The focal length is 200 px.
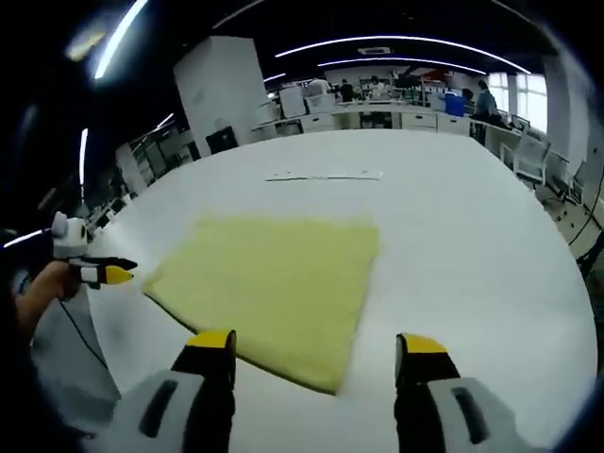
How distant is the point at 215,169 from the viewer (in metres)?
0.79

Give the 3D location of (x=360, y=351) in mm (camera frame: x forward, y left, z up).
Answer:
(150, -41, -95)

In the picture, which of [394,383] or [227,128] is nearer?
[394,383]

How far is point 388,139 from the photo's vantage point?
64.3 cm

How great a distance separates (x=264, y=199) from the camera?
409mm

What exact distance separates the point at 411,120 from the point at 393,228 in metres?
2.04

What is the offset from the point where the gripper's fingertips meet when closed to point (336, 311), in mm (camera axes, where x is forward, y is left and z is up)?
(57, -12, -13)

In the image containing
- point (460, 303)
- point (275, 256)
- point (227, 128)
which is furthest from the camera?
point (227, 128)

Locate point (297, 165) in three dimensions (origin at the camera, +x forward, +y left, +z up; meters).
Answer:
(0.541, 0.042, 0.218)

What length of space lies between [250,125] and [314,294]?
115.10 inches

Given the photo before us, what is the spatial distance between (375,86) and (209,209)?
5.74 meters

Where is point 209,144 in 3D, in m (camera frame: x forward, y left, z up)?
(2.224, 1.401, 1.324)

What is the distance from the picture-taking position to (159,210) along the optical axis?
1.903 ft

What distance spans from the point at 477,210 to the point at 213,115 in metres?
3.02

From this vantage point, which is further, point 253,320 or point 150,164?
point 150,164

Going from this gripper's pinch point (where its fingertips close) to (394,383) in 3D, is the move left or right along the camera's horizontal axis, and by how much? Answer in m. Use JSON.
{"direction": "right", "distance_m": 0.054}

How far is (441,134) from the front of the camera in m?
0.67

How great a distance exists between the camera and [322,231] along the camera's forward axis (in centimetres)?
28.3

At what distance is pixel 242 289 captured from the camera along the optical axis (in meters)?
0.23

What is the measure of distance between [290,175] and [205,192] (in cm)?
29.0

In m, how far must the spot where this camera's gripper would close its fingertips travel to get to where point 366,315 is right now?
0.07

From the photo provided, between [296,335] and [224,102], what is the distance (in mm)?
2975

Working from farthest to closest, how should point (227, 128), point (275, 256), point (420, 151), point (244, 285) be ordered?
point (227, 128)
point (420, 151)
point (275, 256)
point (244, 285)

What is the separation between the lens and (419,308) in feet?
0.55

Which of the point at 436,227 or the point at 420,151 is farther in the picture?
the point at 420,151

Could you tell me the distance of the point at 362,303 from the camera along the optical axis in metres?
0.19

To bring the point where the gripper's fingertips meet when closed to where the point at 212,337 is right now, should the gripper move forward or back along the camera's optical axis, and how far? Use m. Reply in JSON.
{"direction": "back", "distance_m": 0.040}
